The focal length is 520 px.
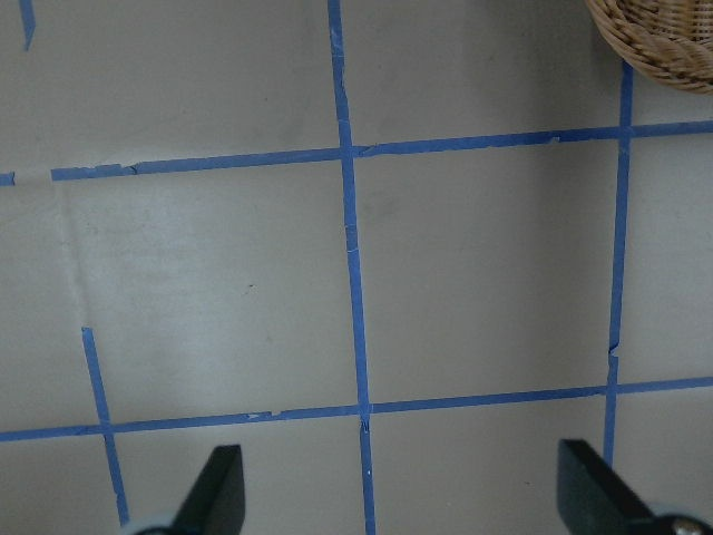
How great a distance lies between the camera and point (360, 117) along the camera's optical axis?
427 mm

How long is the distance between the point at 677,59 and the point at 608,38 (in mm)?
55

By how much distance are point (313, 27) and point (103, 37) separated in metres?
0.167

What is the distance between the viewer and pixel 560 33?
16.33 inches

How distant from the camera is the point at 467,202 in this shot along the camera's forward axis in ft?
1.461

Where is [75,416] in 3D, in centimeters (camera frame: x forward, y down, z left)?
(48.4, 13.9, 26.6)

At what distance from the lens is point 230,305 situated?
1.516 feet

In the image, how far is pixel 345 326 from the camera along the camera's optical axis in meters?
0.469

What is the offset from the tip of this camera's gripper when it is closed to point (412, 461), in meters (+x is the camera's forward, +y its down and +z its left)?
(0.343, 0.131, -0.041)

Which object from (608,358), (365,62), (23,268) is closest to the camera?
(365,62)

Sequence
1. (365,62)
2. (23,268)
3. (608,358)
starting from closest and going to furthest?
(365,62)
(23,268)
(608,358)

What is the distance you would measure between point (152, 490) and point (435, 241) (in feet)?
1.195

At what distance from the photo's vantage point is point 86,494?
504 mm

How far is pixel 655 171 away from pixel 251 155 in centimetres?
34.4

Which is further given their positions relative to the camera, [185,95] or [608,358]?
[608,358]

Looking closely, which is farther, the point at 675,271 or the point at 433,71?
the point at 675,271

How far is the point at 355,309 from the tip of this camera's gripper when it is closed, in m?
0.306

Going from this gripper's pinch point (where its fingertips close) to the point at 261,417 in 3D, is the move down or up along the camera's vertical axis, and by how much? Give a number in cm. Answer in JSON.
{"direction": "down", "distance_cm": 8.4}

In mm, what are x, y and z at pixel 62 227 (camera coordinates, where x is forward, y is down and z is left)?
(443, -34, 253)

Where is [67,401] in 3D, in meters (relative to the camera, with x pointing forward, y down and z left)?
(0.481, 0.125, 0.271)

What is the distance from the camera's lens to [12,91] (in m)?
0.416

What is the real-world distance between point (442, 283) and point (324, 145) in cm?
15.8

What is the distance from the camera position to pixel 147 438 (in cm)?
49.1

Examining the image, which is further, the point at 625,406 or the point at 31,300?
the point at 625,406

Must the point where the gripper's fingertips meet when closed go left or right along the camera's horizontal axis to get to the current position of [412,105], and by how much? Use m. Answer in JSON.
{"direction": "right", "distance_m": 0.032}

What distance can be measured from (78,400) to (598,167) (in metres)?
0.511

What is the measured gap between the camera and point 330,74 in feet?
1.373
